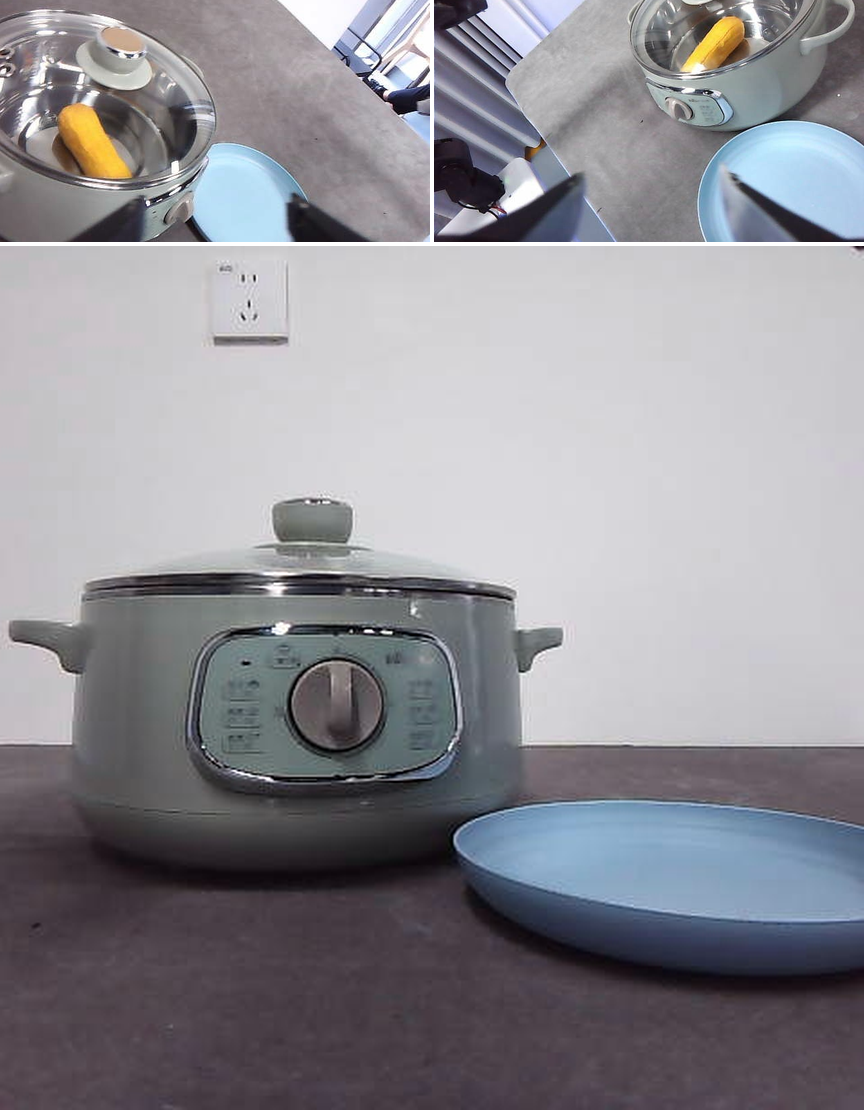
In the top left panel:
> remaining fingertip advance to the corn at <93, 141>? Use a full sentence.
The axial distance from the jaws to the corn at <93, 141> is 24cm.
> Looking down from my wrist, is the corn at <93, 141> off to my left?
Yes.
